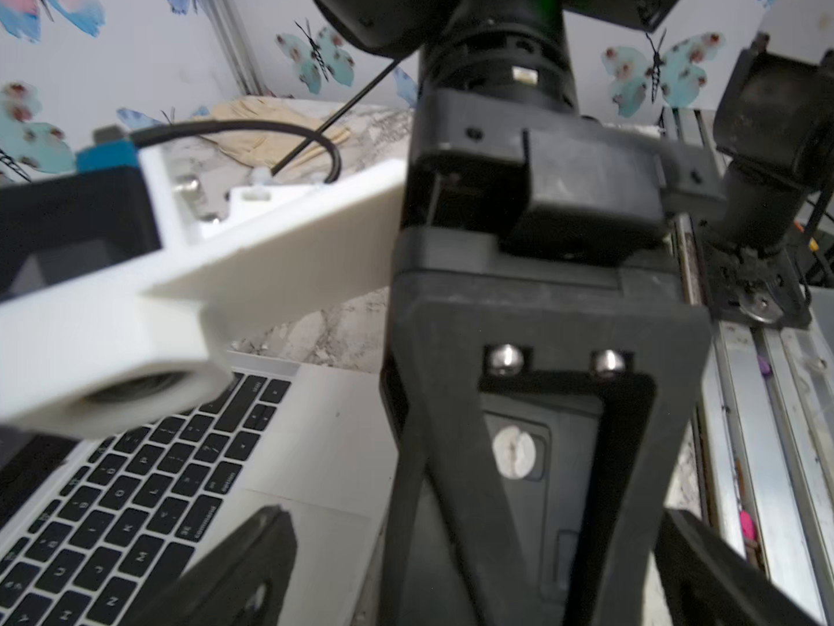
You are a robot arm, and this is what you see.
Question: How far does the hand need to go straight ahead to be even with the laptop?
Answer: roughly 7.8 cm

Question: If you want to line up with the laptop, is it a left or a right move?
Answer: left

